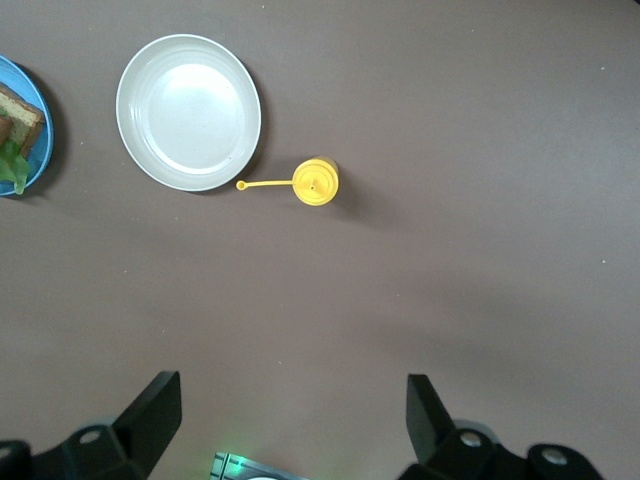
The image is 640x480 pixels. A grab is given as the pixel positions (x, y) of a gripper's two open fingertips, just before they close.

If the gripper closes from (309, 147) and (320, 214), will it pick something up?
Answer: Yes

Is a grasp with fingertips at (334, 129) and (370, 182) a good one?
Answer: No

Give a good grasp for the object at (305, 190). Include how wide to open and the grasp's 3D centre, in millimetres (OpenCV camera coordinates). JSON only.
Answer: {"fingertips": [[299, 154], [335, 206]], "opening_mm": 68, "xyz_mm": [-6, -65, 417]}

